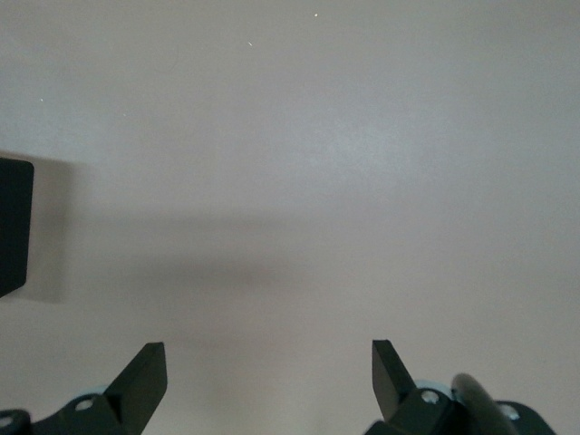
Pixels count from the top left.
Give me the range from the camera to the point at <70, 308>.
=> about 626 mm
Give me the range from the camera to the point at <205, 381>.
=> about 636 mm
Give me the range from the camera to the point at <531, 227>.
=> about 593 mm
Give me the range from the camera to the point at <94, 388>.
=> about 639 mm
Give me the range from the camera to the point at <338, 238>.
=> about 602 mm
